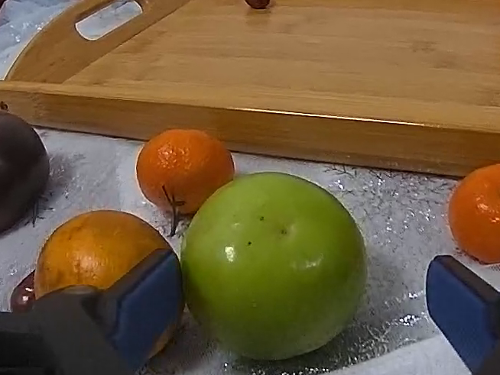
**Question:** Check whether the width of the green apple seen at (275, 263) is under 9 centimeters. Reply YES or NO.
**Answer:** YES

